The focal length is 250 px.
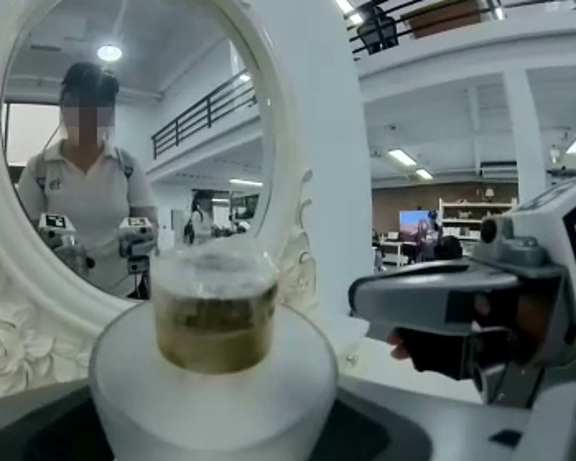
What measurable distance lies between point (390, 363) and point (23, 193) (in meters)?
0.700

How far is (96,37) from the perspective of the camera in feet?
0.748

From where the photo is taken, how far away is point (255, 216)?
1.532 feet

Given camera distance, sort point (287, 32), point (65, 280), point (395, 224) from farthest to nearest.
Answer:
point (395, 224)
point (287, 32)
point (65, 280)

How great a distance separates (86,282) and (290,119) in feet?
1.488

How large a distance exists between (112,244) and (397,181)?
238.04 inches

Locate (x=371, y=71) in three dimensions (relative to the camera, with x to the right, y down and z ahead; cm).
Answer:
(93.5, -161.5, 246.4)

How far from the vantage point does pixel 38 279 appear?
0.157 metres

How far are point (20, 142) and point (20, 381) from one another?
0.271 meters

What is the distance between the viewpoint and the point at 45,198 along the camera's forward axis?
0.613 feet

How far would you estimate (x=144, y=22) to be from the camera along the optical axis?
28.7 centimetres

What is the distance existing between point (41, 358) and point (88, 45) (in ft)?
1.335

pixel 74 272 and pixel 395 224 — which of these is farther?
pixel 395 224

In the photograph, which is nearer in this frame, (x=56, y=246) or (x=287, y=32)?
(x=56, y=246)

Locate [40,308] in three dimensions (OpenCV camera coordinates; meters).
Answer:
(-0.241, 0.078, 0.159)

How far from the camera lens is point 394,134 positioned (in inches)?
153.18

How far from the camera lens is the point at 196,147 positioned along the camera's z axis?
37.2 cm

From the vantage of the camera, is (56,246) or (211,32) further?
(211,32)

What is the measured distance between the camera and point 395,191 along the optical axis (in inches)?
237.47

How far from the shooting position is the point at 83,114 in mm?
225

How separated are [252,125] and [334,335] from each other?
17.03 inches

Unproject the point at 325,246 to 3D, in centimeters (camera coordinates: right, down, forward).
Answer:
(9.0, 3.7, 62.3)

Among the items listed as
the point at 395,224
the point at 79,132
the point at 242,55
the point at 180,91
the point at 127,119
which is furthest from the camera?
the point at 395,224
